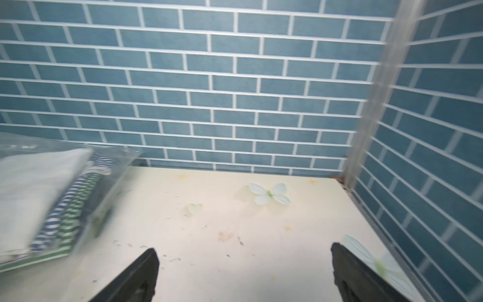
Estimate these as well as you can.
How far from the tips of my gripper is the white garment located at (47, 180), in centimeters? A rough figure will do. -> ~43 cm
